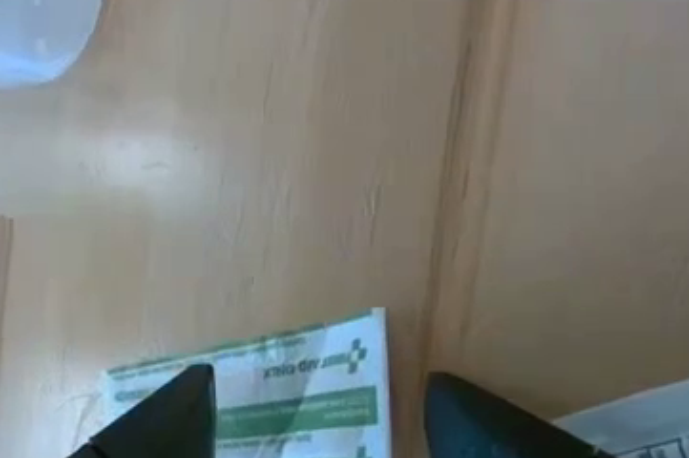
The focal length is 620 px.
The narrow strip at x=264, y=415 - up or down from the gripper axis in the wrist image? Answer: down
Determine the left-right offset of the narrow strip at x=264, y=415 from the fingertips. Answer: left: 1.1 centimetres
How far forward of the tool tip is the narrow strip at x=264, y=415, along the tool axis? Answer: 2.4 centimetres
